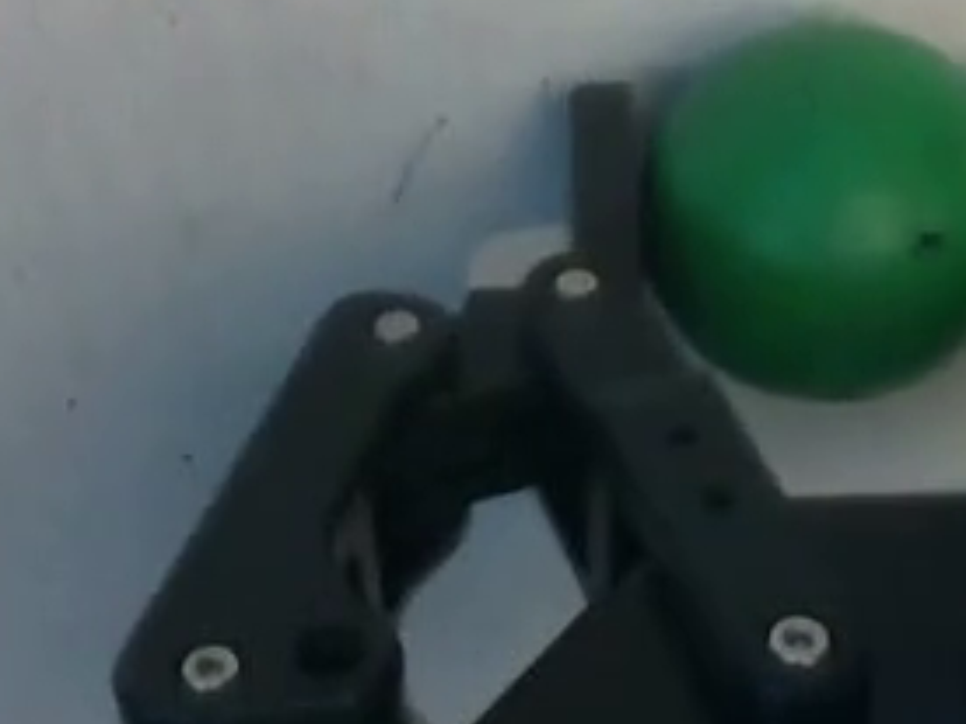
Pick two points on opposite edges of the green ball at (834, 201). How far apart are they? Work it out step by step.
Actual span ≈ 4.2 cm
Opposite edges: (834, 19), (834, 400)
Span in the image = 400 − 19 = 381 px
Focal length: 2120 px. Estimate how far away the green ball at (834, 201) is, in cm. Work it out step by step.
Distance = focal length × actual span ÷ span in the image = 2120 × 4.2 ÷ 381 = 23.4 cm
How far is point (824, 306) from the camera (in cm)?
22.6
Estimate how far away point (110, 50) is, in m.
0.25
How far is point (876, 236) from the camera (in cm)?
22.4
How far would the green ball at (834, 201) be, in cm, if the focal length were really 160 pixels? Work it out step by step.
Distance = focal length × actual span ÷ span in the image = 160 × 4.2 ÷ 381 = 1.8 cm
